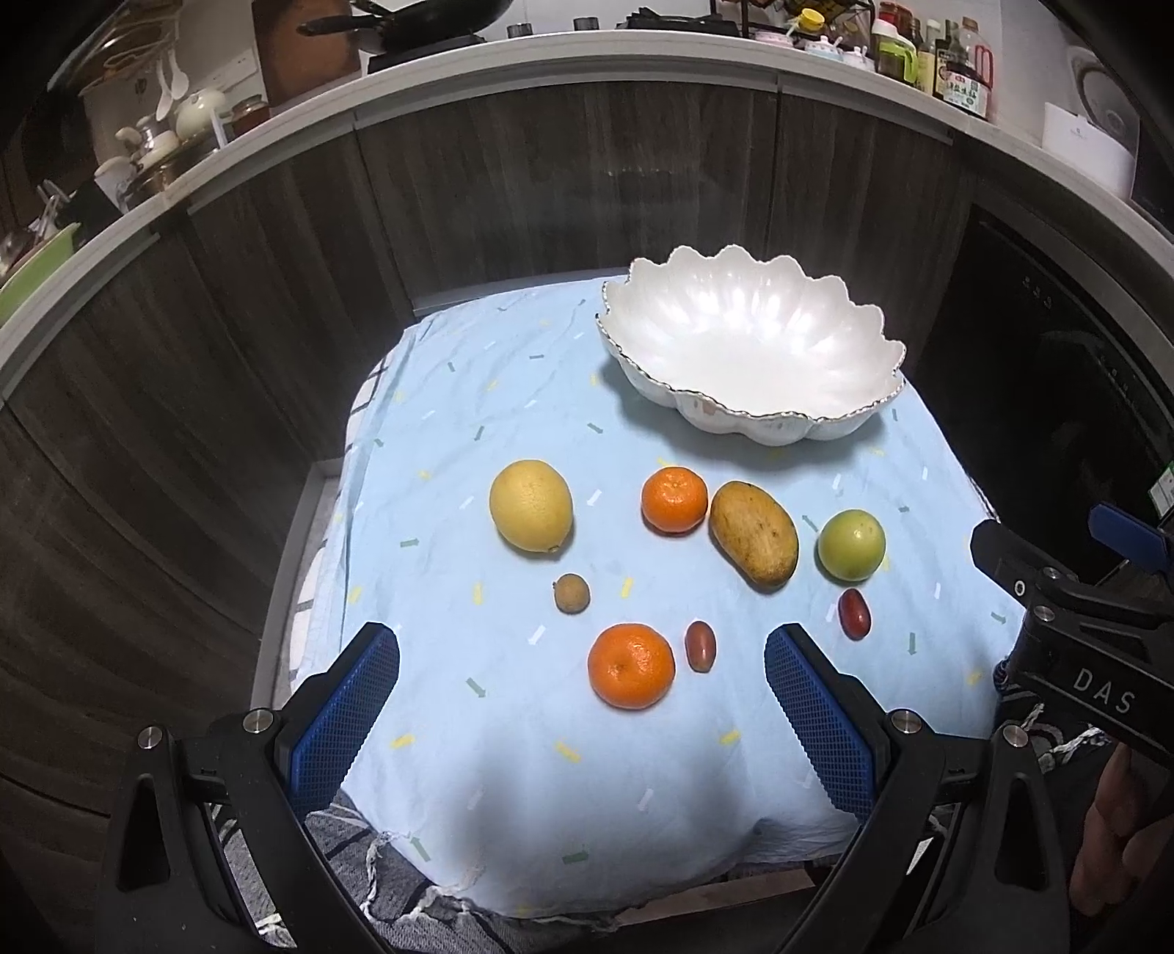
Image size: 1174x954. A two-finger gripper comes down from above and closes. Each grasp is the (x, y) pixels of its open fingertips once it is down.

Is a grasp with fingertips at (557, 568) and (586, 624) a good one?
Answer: Yes

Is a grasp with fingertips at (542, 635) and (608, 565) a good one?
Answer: Yes

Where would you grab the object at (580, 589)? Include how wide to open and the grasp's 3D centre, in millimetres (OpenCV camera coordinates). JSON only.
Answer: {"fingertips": [[538, 603], [605, 586]], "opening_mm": 43, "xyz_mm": [-6, 60, 276]}

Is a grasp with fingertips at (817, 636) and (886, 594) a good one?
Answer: Yes

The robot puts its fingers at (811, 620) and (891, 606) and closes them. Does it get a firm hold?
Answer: Yes

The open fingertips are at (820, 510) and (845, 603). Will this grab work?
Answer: Yes

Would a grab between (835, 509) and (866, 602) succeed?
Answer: Yes

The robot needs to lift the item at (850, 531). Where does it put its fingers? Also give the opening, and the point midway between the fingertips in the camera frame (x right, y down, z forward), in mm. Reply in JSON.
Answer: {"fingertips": [[809, 521], [882, 585]], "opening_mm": 70, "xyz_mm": [179, 37, 266]}

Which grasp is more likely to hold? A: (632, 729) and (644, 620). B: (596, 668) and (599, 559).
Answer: A

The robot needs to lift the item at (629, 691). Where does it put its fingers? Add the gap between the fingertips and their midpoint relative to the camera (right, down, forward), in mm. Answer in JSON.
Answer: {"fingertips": [[569, 669], [691, 674]], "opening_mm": 69, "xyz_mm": [28, 98, 239]}

